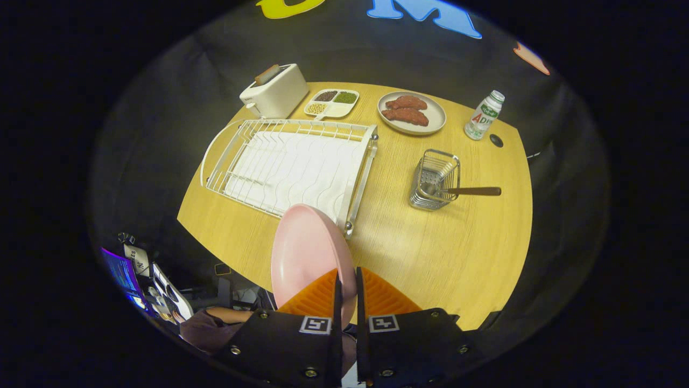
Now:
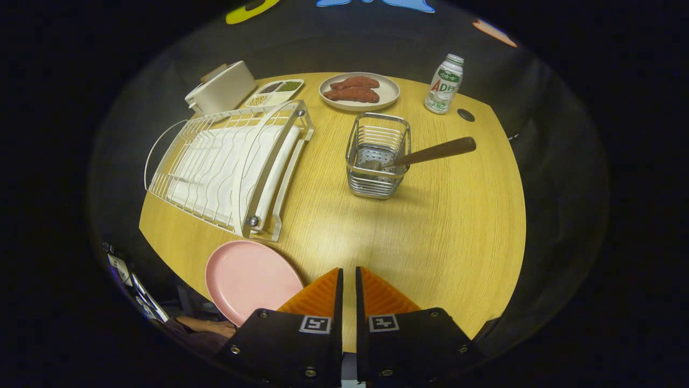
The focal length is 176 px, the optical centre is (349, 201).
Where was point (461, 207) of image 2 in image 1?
[483, 221]
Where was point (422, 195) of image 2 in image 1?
[457, 209]
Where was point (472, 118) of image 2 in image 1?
[501, 144]
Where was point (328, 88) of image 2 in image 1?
[384, 107]
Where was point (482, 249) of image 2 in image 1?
[493, 254]
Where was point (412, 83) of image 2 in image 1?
[453, 105]
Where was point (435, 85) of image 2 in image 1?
[476, 117]
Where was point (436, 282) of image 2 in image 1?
[458, 278]
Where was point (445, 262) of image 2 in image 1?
[467, 261]
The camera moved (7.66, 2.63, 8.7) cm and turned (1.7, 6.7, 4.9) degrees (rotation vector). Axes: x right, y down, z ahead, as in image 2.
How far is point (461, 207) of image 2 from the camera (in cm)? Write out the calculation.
Same point in image 1: (483, 221)
Lens distortion: too large to triangulate
Depth ≈ 25.9 cm
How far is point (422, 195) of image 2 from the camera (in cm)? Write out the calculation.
Same point in image 1: (457, 209)
Lens distortion: too large to triangulate
Depth ≈ 26.6 cm
